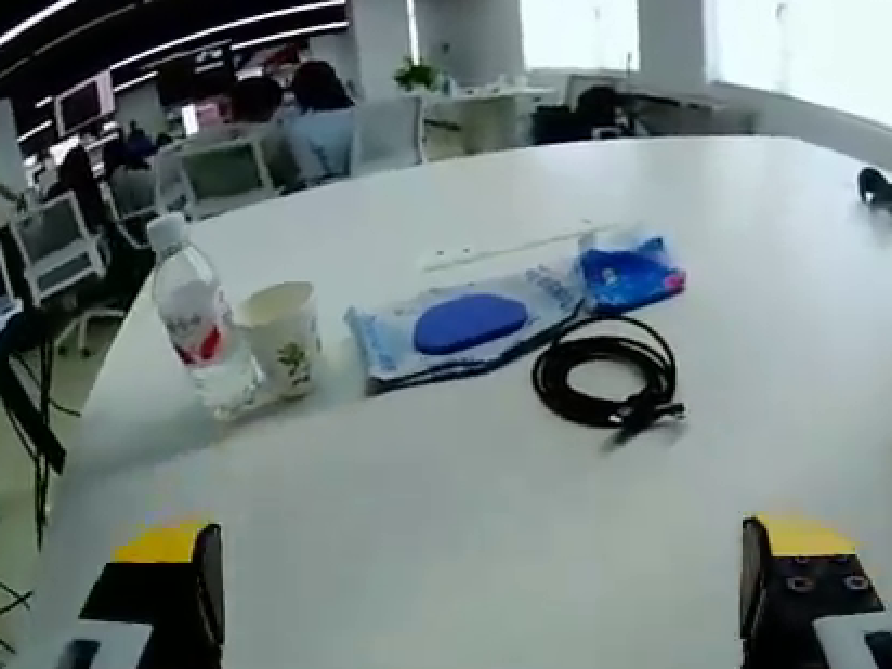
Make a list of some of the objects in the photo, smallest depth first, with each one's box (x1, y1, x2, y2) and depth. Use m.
small white object: [145, 212, 188, 260]; 0.276 m
clear plastic water bottle: [147, 212, 260, 420]; 0.294 m
paper cup: [236, 281, 320, 398]; 0.328 m
coiled black cable: [533, 316, 684, 442]; 0.371 m
blue wet wipes pack: [344, 260, 585, 392]; 0.419 m
blue plastic packet: [578, 227, 686, 314]; 0.483 m
white office chair: [349, 95, 424, 178]; 1.976 m
white office chair: [106, 169, 158, 249]; 2.164 m
green potted plant: [394, 58, 442, 91]; 3.253 m

